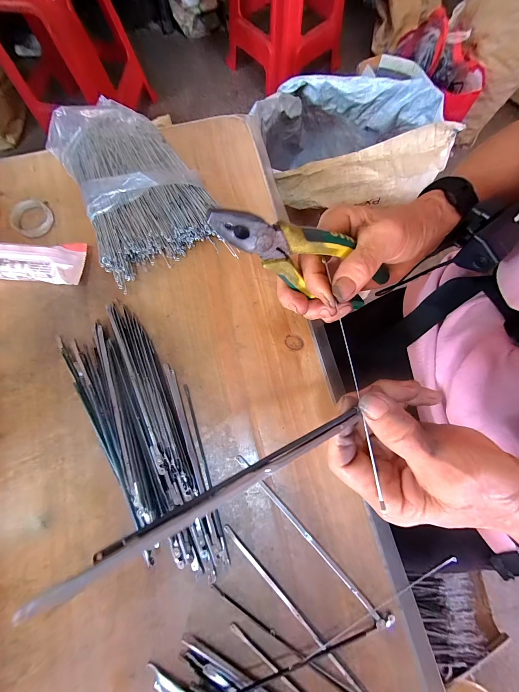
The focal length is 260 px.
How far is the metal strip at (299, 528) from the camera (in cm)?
23.6
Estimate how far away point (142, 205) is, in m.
0.285
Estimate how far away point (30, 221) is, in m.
0.307
